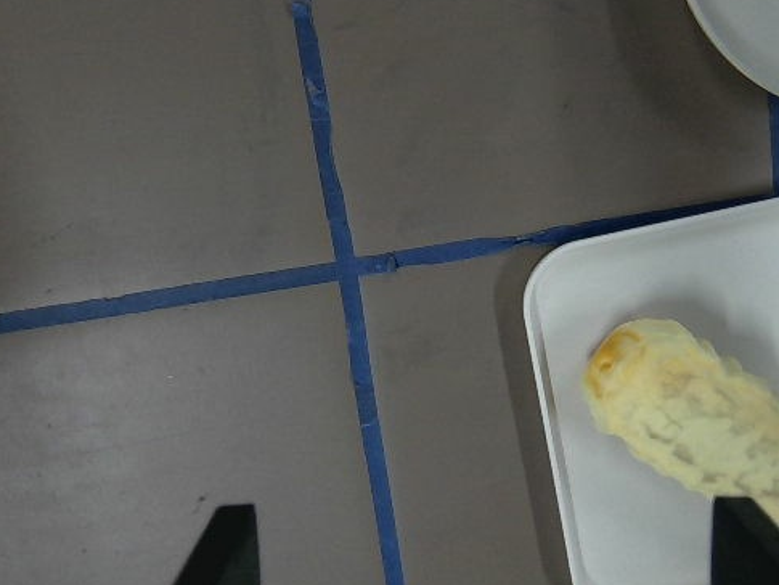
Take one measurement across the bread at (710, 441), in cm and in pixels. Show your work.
Real span ≈ 6.5 cm
Edge pixels: (682, 483), (754, 377)
Apparent span = sqrt((754 - 682)^2 + (483 - 377)^2) = 128 px
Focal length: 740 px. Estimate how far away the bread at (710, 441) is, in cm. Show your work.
Depth = focal length * real span / apparent span = 740 * 6.5 / 128 = 37.6 cm
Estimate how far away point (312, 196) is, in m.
0.38
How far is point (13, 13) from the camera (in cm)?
34.8
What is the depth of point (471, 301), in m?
0.39
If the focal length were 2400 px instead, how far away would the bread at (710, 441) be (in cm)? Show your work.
Depth = focal length * real span / apparent span = 2400 * 6.5 / 128 = 121.9 cm
